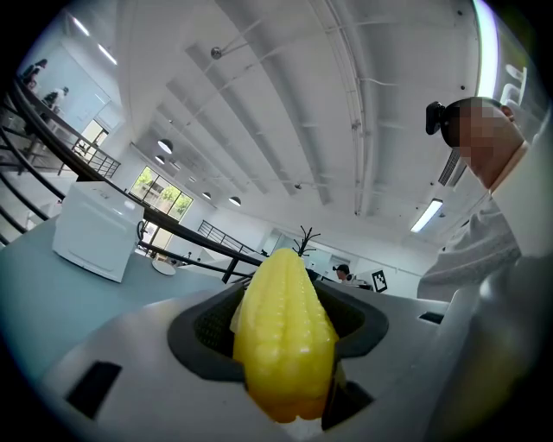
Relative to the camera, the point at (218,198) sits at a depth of 7.00m.
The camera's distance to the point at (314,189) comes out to 3.90m.
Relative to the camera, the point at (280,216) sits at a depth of 5.27m.
